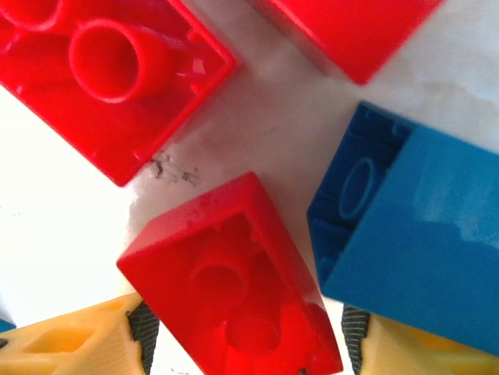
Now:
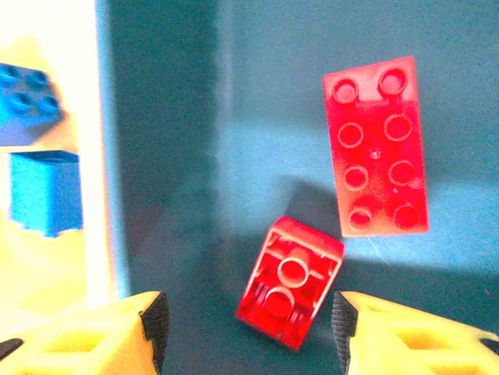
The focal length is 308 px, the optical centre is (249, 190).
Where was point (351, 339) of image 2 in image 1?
on the gripper
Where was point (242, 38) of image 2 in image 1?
out of view
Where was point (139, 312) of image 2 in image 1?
on the gripper
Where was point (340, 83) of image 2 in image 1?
out of view
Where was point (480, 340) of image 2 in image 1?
on the gripper
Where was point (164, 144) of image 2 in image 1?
out of view
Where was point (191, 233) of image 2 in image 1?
out of view
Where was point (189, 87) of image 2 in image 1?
out of view
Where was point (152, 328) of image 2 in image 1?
on the gripper
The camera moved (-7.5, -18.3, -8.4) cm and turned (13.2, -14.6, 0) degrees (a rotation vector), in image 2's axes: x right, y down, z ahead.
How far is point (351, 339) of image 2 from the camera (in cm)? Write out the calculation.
Same point in image 1: it moves with the camera, so can't triangulate
Depth ≈ 7.9 cm
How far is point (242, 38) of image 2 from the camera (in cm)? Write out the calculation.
Same point in image 1: out of view, so can't triangulate
Depth ≈ 14.2 cm
